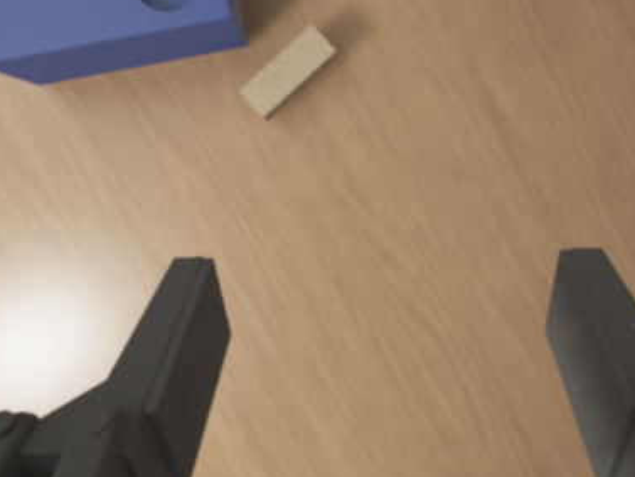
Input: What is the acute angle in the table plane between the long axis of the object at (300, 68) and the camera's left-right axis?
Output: 43°
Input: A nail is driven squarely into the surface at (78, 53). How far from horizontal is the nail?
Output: 2°
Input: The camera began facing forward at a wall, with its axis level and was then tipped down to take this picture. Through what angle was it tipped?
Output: 84°
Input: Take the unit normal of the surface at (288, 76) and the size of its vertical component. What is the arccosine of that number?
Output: 1°
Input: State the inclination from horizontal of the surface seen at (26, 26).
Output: 0°
